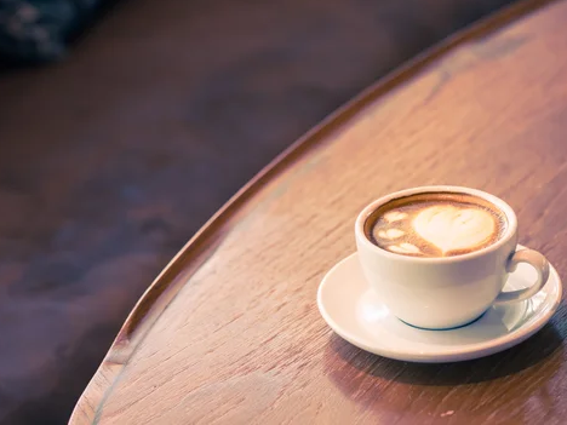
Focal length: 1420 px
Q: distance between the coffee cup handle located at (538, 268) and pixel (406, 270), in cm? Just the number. 8.5
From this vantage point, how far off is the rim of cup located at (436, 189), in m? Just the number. 0.927
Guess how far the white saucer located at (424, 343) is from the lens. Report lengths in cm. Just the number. 87.2
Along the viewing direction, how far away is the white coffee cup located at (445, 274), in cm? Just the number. 85.1
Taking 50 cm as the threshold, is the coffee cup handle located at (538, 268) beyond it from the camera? Yep
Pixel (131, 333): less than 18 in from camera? Nope
